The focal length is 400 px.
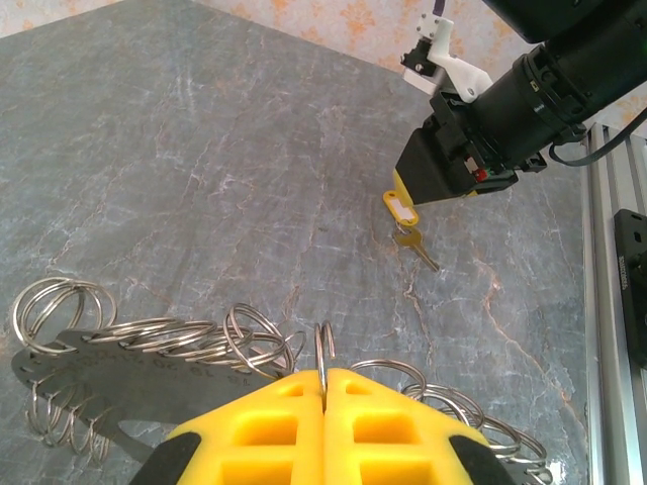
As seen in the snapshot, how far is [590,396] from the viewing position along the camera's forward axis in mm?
282

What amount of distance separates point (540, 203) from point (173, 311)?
38.1cm

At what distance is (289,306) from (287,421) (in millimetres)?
222

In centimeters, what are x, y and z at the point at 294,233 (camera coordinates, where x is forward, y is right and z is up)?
(34.1, -2.0, 0.8)

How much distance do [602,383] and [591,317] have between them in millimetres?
60

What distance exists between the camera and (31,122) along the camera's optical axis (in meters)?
0.386

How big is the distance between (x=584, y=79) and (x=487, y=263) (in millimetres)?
171

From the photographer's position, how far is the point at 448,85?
0.301 meters

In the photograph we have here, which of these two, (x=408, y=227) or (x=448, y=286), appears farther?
(x=408, y=227)

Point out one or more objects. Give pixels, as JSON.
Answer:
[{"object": "keyring", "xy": [203, 345]}]

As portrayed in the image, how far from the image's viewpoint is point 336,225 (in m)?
0.355

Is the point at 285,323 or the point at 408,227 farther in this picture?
the point at 408,227

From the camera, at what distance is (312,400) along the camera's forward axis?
0.075 m

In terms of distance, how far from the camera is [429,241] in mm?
360

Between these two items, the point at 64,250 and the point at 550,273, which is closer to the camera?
the point at 64,250

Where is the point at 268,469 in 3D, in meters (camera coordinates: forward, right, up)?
(0.059, -0.008, -0.034)

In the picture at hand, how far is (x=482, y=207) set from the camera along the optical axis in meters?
0.405

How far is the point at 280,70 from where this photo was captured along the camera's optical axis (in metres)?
0.536
